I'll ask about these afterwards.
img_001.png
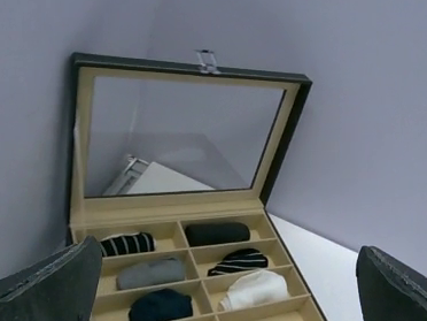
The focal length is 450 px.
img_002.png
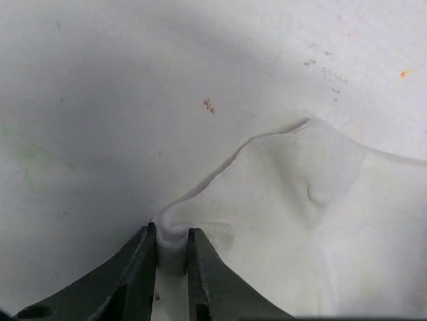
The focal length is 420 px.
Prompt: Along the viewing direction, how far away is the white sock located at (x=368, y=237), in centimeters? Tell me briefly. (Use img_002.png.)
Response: Roughly 21.1 cm from the viewpoint.

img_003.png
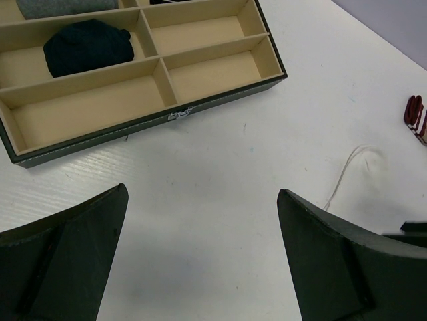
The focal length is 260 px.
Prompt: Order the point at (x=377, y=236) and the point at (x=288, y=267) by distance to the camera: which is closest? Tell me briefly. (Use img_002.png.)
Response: the point at (x=288, y=267)

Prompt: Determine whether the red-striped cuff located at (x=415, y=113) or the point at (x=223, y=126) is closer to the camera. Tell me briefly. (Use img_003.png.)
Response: The point at (x=223, y=126).

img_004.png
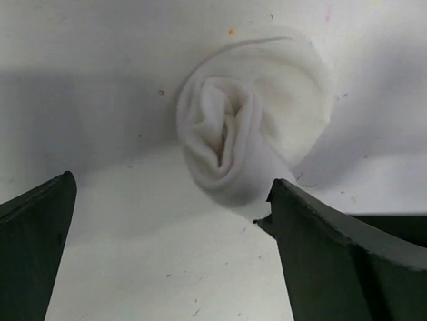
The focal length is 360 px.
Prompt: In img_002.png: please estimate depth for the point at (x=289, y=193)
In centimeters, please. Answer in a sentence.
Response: It's 17.4 cm away.

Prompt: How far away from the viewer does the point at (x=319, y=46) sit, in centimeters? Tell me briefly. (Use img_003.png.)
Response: 46.8 cm.

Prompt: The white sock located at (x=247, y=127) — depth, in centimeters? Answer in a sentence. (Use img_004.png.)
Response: The camera is 15.8 cm from the white sock located at (x=247, y=127).

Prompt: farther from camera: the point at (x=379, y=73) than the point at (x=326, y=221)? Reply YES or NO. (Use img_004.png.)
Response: YES

